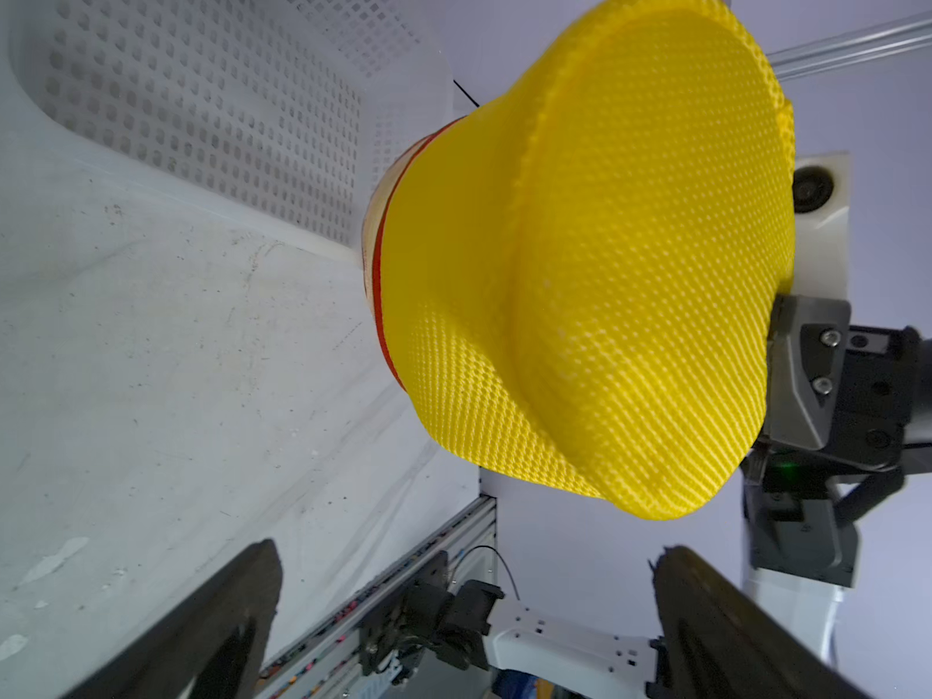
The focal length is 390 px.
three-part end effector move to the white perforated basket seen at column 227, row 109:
Left by 21 cm, up by 10 cm, forward by 33 cm
